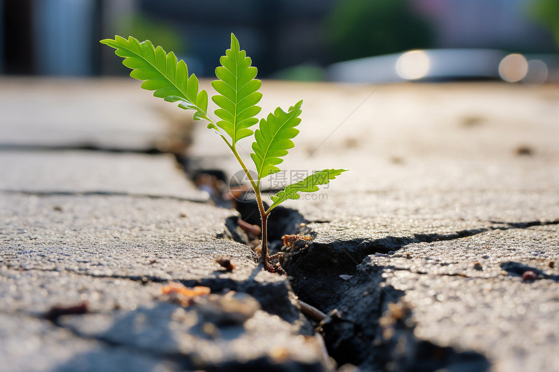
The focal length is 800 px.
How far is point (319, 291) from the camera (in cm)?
39.4
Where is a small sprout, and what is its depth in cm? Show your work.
Location: (227, 113)
Edge pixels: (116, 36), (313, 191)
Span in the image = √((313 − 116)² + (191 − 36)²) = 251 px
Actual span ≈ 12.0 cm
Depth = focal length × actual span ÷ span in the image = 800 × 12.0 ÷ 251 = 38.2 cm
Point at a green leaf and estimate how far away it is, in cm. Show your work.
Location: (236, 92)
Edge pixels: (232, 34), (233, 145)
Span in the image = √((233 − 232)² + (145 − 34)²) = 111 px
Actual span ≈ 5.3 cm
Depth = focal length × actual span ÷ span in the image = 800 × 5.3 ÷ 111 = 38.2 cm
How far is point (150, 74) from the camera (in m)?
0.376
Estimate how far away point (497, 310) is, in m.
0.342
